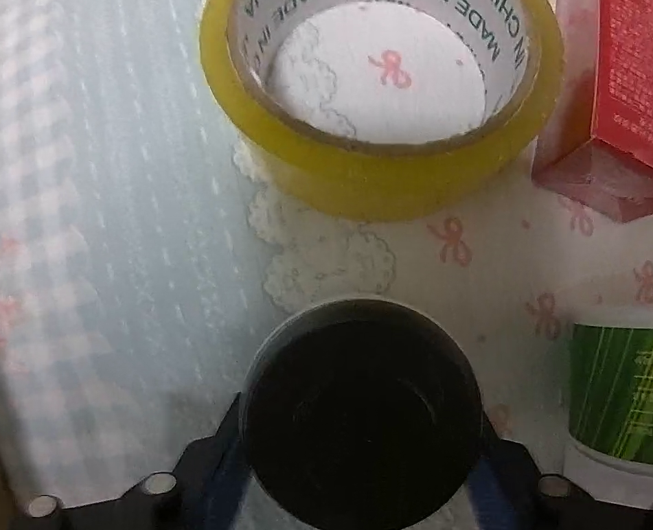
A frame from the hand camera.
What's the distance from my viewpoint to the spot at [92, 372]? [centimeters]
11.3 centimeters
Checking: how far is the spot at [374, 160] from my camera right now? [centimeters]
8.9 centimeters
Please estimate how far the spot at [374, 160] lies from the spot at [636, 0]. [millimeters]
116 millimeters
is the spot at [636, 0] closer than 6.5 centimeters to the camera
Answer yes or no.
No
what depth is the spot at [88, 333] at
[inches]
4.5 inches
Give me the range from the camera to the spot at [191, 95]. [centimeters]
12.7 centimeters
